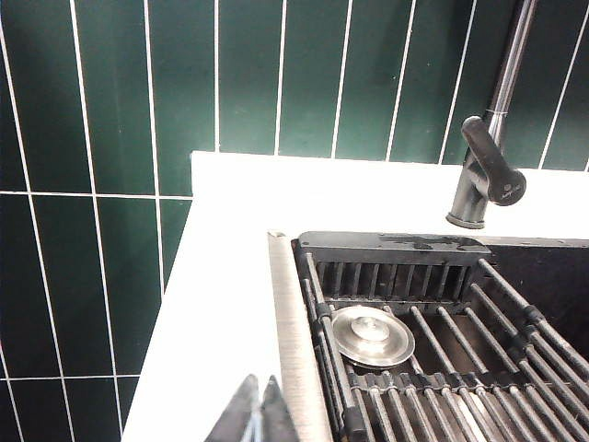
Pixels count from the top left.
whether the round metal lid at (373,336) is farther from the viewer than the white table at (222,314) yes
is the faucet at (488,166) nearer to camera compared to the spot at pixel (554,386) no
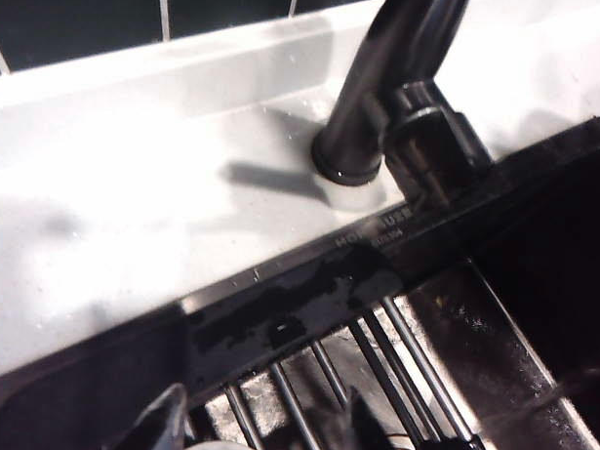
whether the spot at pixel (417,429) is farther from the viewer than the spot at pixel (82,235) yes
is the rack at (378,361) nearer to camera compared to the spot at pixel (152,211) no
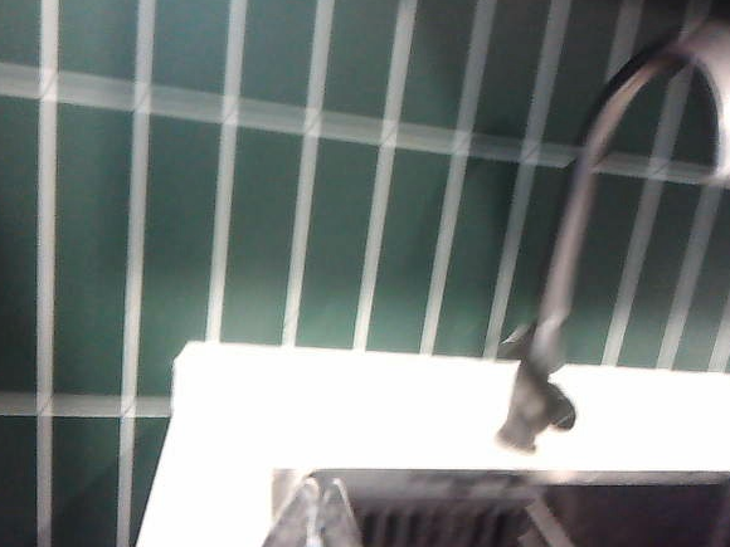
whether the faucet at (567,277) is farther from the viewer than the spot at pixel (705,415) no
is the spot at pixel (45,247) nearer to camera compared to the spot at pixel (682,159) yes
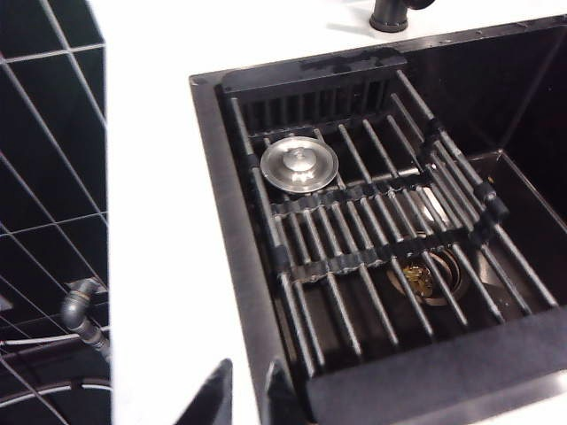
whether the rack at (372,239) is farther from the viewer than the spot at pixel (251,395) yes
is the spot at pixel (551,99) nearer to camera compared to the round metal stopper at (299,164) no
